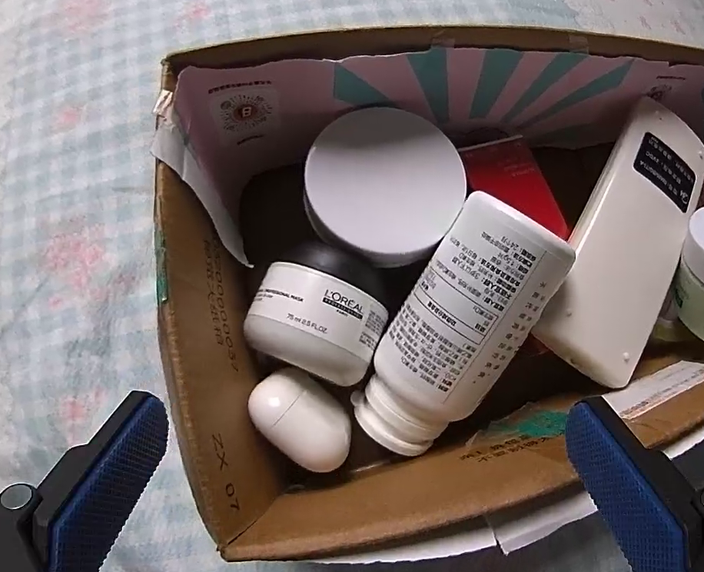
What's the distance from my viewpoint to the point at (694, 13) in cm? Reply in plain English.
In camera coordinates, the point at (694, 13) has a depth of 33.2cm.
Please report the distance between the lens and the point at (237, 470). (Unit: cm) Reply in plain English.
The camera depth at the point at (237, 470) is 14.9cm.
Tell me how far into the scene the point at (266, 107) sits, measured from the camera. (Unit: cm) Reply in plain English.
The camera sees the point at (266, 107) at a depth of 19.4cm.
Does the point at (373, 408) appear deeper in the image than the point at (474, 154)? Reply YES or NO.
NO
